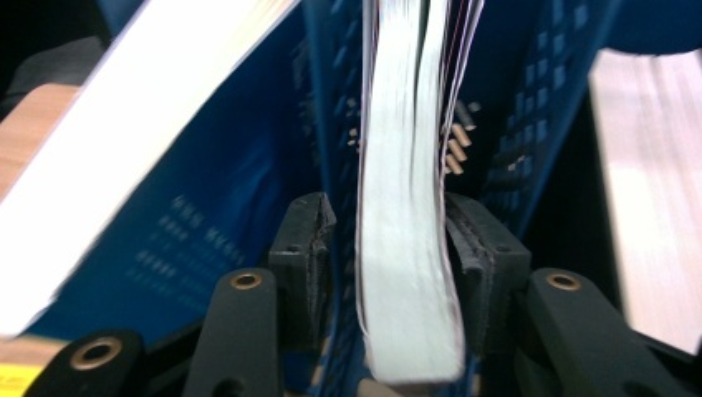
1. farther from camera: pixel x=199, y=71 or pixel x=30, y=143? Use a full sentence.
In terms of distance to the camera, between pixel x=199, y=71 and pixel x=30, y=143 the larger belongs to pixel x=30, y=143.
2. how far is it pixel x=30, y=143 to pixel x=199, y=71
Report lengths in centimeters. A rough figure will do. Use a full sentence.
A string stretched from pixel x=30, y=143 to pixel x=199, y=71 would measure 52 centimetres.
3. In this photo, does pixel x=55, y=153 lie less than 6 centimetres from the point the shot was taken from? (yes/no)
no
